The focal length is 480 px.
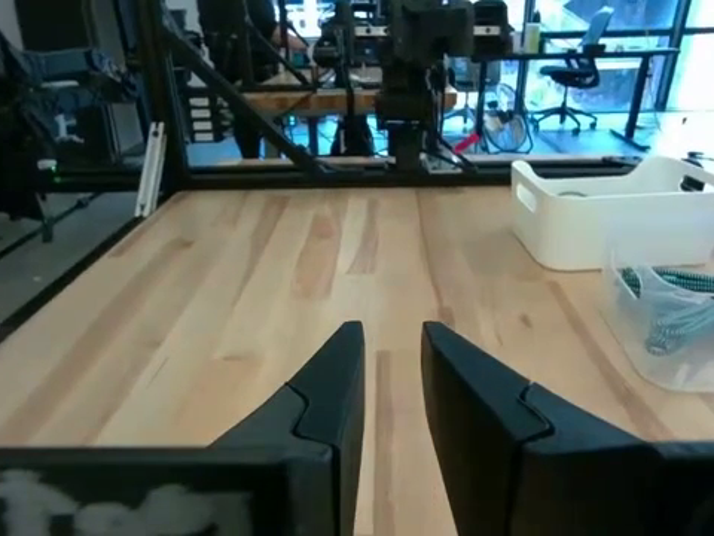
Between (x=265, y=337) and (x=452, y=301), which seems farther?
(x=452, y=301)

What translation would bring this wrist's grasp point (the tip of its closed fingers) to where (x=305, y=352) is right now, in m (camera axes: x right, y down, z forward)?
(-0.051, 0.048, 0.273)

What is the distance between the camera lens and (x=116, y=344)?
0.394 meters

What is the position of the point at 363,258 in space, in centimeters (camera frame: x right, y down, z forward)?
(0.7, -1.1, 52.8)

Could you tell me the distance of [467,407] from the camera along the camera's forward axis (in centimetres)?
7.9

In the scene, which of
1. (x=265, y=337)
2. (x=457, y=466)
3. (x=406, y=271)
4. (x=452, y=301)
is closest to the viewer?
(x=457, y=466)

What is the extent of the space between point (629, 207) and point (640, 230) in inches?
1.16

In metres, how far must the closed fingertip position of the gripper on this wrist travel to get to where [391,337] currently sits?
0.290

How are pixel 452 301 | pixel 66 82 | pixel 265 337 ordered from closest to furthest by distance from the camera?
pixel 265 337 → pixel 452 301 → pixel 66 82

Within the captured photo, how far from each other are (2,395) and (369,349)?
0.267 meters

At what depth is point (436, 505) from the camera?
261 mm

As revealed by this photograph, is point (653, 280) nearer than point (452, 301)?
Yes

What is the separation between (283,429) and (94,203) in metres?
0.800

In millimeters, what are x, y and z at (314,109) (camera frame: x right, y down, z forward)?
(-148, -555, 1691)

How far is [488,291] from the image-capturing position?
0.458 metres

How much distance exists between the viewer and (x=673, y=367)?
31.9 centimetres

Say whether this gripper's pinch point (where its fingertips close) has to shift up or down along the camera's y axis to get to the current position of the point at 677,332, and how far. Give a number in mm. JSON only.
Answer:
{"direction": "down", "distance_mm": 23}

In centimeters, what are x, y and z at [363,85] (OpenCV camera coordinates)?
(2.4, -65.1, 172.4)

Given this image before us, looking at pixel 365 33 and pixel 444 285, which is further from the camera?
pixel 365 33

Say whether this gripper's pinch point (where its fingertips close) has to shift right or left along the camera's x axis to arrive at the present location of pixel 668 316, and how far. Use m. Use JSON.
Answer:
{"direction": "right", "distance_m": 0.188}

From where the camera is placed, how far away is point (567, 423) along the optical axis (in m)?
0.064

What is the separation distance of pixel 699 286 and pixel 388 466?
296 millimetres

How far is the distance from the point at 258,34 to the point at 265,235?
5.634ft

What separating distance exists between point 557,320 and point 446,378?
1.166 ft

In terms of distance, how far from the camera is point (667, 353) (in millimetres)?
317

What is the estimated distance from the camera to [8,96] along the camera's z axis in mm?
681

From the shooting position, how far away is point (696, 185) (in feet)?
1.730
